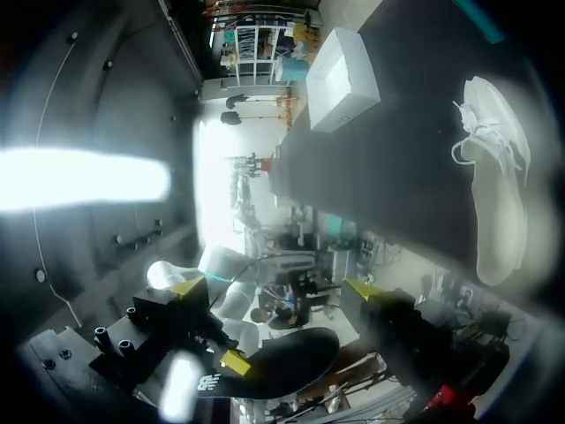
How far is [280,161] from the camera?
7.681 feet

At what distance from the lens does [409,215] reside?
0.360 meters

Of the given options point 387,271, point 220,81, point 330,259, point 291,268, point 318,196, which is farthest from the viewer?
point 220,81

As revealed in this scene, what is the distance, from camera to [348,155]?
63.9 cm

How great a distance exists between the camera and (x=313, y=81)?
0.702 meters

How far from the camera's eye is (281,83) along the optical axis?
4165 mm

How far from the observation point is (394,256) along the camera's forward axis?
132.1 centimetres

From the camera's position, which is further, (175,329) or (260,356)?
(260,356)

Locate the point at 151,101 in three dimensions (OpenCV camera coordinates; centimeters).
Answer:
(-253.3, -229.1, 261.9)

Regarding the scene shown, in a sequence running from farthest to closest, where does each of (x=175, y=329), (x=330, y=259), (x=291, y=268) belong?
(x=291, y=268) → (x=330, y=259) → (x=175, y=329)

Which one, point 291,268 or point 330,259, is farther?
point 291,268

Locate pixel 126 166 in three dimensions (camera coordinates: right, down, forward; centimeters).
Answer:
(-252.5, -80.5, 231.7)

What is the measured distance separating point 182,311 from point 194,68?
18.118 ft

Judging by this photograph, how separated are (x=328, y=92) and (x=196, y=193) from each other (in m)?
4.387

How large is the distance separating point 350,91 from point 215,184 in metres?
4.441

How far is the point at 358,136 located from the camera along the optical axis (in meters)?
0.547

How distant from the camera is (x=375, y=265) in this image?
5.217 feet

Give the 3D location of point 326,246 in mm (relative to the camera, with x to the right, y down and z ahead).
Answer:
(600, 383, 2169)

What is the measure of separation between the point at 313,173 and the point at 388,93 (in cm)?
74.2

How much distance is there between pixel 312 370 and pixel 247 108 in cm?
522.2

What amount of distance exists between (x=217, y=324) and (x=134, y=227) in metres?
3.447

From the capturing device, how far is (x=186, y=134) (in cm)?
423.5
